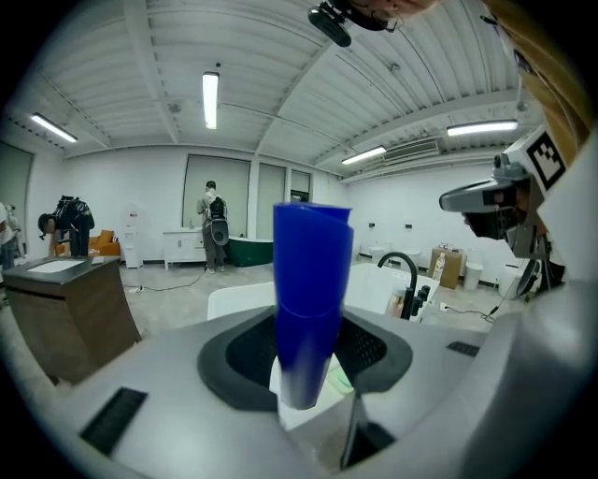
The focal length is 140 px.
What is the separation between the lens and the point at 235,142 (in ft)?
8.88

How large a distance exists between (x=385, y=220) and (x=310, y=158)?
8.881 ft

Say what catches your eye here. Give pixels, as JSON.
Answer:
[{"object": "blue bottle", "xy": [311, 300]}]

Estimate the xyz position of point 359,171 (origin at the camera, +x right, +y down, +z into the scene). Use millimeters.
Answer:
(1845, -2140, 4119)

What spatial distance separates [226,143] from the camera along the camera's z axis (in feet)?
8.57

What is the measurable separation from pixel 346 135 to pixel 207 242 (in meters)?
3.37

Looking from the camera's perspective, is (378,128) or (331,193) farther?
(331,193)

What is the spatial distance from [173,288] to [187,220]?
1.75m

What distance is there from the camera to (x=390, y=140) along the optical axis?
7.703ft

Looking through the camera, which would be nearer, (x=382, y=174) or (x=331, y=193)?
(x=382, y=174)

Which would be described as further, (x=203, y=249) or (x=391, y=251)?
(x=391, y=251)

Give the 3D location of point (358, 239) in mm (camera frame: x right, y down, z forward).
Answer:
(1849, 29, 4440)

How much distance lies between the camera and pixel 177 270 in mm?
2130

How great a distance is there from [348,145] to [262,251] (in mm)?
2961

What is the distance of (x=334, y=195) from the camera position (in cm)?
447.9

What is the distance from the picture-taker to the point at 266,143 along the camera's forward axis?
9.435 feet

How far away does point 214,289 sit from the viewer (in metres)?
1.74

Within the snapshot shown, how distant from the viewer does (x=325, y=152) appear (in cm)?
323.6
